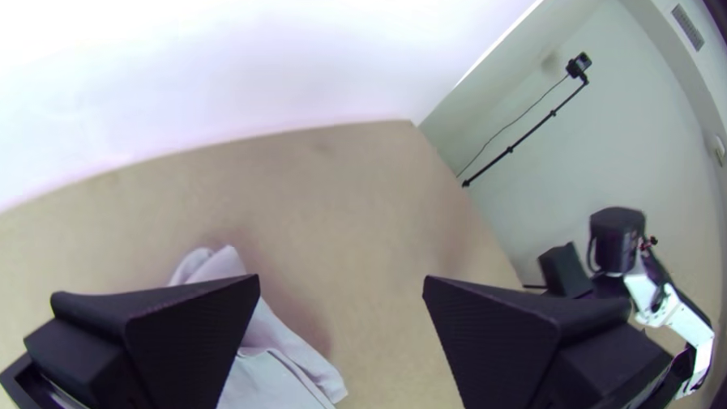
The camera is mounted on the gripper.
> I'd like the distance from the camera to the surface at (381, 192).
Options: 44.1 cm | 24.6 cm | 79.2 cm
44.1 cm
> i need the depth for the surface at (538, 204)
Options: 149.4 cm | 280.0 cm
149.4 cm
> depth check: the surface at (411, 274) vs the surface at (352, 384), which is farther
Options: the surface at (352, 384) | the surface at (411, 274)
the surface at (411, 274)
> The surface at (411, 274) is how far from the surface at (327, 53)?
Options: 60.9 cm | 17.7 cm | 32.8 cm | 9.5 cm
32.8 cm
